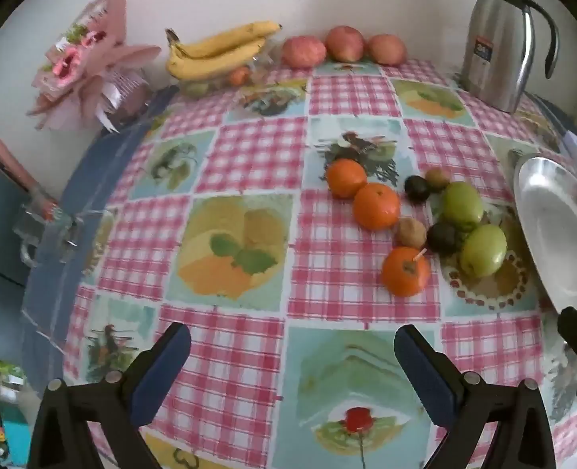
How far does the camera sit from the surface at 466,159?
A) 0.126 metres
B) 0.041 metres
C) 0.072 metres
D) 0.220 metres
D

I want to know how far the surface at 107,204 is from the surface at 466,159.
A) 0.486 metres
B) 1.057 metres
A

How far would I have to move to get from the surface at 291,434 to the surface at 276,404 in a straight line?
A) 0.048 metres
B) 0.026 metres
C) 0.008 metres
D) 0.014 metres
B

